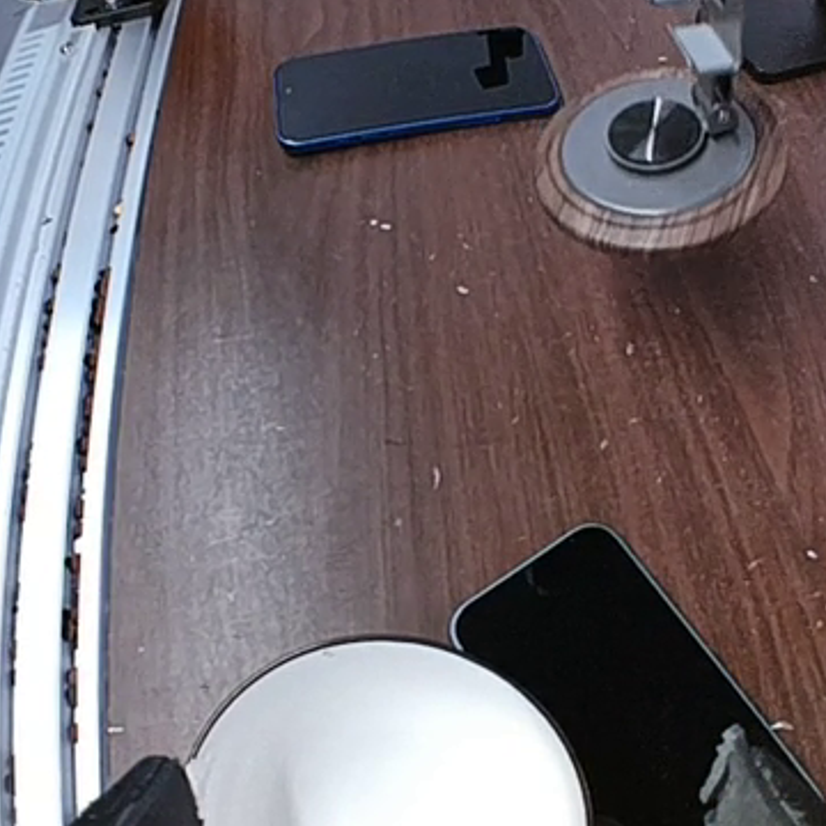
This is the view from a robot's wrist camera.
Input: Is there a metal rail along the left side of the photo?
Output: Yes, there is.
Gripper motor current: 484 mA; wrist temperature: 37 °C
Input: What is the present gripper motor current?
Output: 484 mA.
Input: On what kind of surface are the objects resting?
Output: A dark brown wood-grain surface.
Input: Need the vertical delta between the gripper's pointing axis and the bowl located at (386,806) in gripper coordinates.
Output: down 0.091 m
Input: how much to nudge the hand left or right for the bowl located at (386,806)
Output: left 0.016 m
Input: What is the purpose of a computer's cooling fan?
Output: A cooling fan moves air through the computer to carry heat away from its components.
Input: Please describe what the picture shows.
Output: The picture shows a brown wood-grain surface scattered with small pale bits, holding two dark-screened devices, a round white object with a dark rim and a round grey stand base, with a metal rail along the left.
